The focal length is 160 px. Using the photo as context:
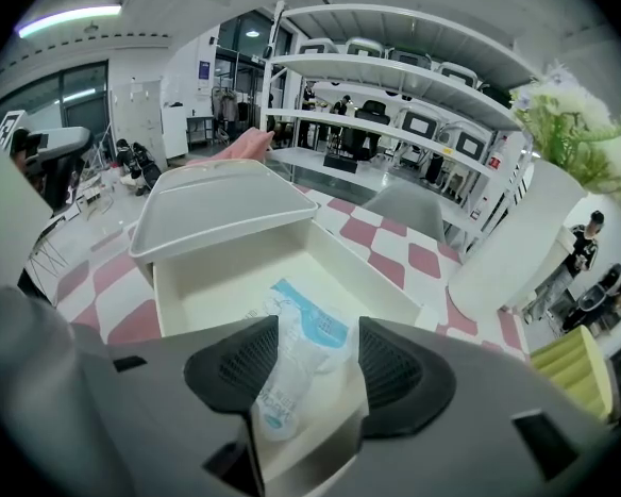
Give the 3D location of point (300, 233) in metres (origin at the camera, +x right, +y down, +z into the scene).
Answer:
(-0.014, -0.021, 0.220)

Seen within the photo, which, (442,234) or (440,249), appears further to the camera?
(442,234)

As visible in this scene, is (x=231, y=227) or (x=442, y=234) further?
(x=442, y=234)

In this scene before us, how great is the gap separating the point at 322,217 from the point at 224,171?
0.714 ft

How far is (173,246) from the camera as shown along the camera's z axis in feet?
0.363

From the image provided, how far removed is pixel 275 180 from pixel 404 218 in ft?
1.958

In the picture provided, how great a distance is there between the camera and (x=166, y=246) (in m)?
0.106

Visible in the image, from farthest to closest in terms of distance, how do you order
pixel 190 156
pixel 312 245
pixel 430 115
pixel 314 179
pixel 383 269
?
pixel 190 156
pixel 314 179
pixel 430 115
pixel 383 269
pixel 312 245

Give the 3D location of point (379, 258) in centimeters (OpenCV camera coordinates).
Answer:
(11.8, 1.7, 26.2)

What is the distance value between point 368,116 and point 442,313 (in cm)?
246.5

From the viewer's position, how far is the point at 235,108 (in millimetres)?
3346

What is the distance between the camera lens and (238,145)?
123.2 cm

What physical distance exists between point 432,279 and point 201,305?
33.6 cm

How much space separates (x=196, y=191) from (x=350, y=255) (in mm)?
228

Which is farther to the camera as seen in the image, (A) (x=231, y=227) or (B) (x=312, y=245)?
(B) (x=312, y=245)

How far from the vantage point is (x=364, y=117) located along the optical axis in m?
1.708

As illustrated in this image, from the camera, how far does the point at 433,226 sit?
0.573 metres

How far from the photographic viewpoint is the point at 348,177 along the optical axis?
1.123 metres

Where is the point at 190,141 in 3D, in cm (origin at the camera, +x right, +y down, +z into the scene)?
(-287.5, -251.2, 282.6)

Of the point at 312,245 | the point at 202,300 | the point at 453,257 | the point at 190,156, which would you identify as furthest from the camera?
the point at 190,156

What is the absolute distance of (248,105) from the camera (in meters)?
3.810

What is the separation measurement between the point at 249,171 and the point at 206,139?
4804 mm

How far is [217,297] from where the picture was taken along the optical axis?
0.503 ft
